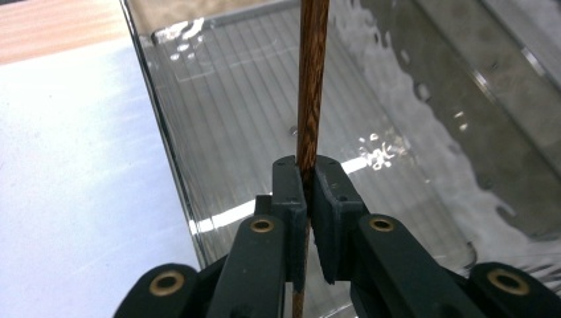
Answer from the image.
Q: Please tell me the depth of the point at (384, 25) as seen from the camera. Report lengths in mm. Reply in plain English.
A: From the lens, the point at (384, 25) is about 191 mm away.
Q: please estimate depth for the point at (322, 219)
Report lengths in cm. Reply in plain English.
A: The point at (322, 219) is at a depth of 8.5 cm.
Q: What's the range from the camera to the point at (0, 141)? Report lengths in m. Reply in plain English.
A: The estimated depth of the point at (0, 141) from the camera is 0.194 m.
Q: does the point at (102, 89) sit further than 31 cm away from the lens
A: No
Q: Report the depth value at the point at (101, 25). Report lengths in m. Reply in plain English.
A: From where the picture was taken, the point at (101, 25) is about 0.240 m away.
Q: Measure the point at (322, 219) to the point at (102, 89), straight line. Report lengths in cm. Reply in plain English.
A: Between the point at (322, 219) and the point at (102, 89), the distance is 20.8 cm.
